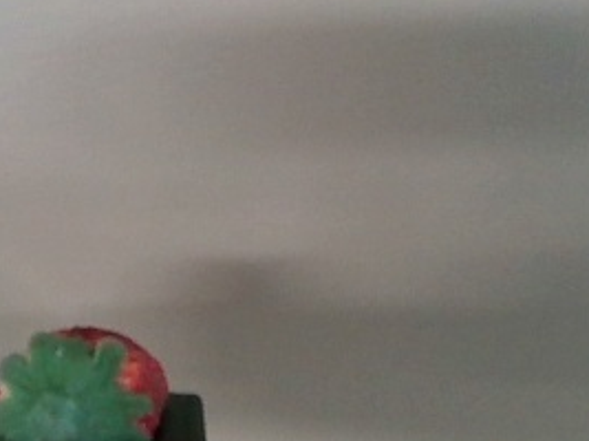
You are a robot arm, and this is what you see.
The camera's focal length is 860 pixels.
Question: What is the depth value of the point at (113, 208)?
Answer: 0.210 m

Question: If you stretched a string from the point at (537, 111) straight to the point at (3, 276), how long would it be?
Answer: 0.137 m

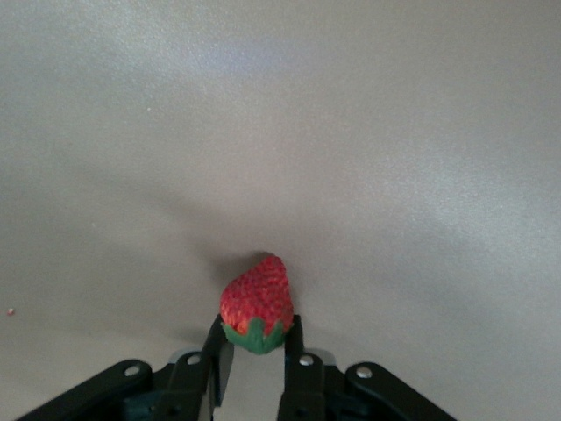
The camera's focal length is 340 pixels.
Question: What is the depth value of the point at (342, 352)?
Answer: 0.165 m

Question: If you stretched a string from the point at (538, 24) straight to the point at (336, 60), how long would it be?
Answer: 0.089 m

